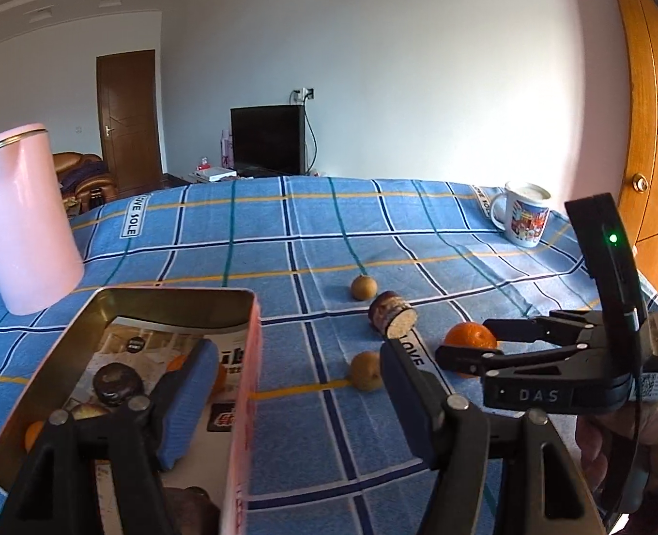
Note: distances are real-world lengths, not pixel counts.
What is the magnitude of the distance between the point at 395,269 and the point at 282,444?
0.24m

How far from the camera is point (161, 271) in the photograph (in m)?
0.31

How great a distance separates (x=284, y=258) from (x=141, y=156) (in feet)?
14.06

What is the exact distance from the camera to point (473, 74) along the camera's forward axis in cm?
93.4

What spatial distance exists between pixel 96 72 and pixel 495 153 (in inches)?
173.92

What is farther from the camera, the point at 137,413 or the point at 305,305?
the point at 305,305

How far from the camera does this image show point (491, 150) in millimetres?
1031

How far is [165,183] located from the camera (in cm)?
363.3

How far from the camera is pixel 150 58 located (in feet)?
9.26

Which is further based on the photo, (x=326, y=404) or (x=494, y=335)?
(x=494, y=335)

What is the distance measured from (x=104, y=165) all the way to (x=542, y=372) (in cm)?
376.5

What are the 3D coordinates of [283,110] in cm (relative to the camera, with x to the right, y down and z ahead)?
(-24.7, -90.8, 152.5)

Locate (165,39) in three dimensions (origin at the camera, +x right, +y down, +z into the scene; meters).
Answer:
(-2.082, -3.105, 2.631)

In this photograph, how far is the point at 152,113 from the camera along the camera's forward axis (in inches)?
127.92

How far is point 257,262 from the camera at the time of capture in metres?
0.34

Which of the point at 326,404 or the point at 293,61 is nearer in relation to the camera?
the point at 326,404

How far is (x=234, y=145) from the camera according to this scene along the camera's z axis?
1.98 m

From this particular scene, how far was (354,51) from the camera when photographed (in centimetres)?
125.2

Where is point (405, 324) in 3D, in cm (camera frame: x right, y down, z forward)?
(6.6, 4.8, 24.3)

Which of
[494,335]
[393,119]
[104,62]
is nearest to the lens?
[494,335]

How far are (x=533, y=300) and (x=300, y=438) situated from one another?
0.30m

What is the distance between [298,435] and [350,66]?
164.5cm

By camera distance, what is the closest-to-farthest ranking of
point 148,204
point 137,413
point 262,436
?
point 137,413, point 262,436, point 148,204
